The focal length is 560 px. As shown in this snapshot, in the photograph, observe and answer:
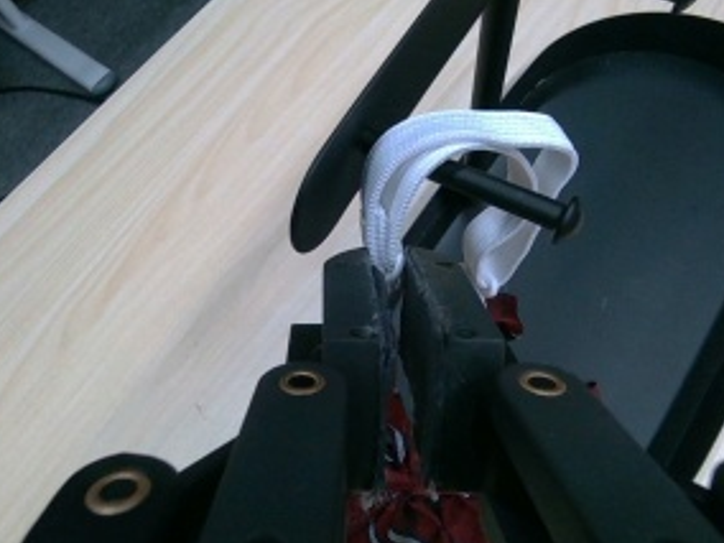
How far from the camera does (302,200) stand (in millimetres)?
93

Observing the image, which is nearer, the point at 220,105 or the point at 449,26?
the point at 449,26

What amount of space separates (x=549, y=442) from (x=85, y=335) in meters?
0.306

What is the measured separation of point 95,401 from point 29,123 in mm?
1322

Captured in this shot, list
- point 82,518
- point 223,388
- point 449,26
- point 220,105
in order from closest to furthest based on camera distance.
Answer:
1. point 82,518
2. point 449,26
3. point 223,388
4. point 220,105

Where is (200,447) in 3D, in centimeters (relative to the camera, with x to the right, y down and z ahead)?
(-8.2, 8.9, 27.7)

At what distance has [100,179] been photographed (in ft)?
1.152

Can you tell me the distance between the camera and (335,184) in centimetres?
10.2

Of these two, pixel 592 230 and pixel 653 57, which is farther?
pixel 653 57

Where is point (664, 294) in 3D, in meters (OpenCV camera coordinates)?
(0.148, 0.011, 0.278)

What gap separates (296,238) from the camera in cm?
9.8

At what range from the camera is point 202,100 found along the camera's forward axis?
1.200 feet

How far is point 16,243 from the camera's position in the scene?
0.340m

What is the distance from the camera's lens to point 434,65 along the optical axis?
115mm

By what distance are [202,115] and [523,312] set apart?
237 mm

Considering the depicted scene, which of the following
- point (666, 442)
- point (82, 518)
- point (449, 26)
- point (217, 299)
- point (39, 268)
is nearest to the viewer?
point (82, 518)

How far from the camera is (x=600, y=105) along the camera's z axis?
1.057 ft

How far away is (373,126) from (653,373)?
0.747 feet

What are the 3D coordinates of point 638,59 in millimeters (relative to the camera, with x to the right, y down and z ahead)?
(164, -126, 331)

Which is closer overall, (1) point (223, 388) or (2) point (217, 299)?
(1) point (223, 388)

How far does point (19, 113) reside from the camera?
4.426ft

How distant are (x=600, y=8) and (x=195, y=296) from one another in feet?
1.016

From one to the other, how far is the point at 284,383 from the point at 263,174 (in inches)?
11.02
